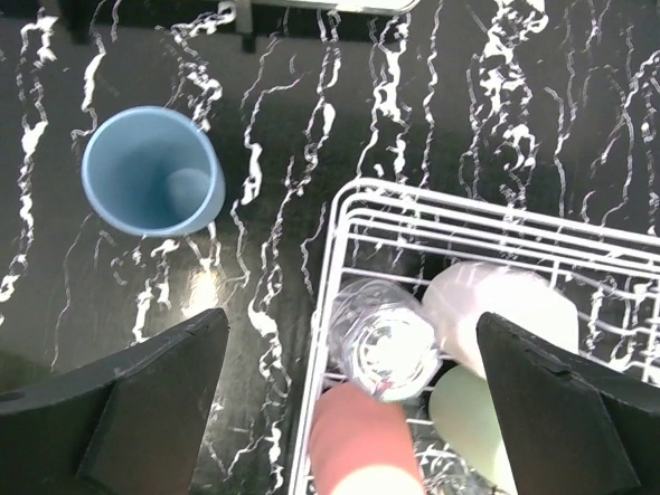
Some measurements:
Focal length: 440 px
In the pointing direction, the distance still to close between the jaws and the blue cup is nineteen centimetres.
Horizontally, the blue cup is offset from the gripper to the left.
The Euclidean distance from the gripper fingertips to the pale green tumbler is twenty-one centimetres.
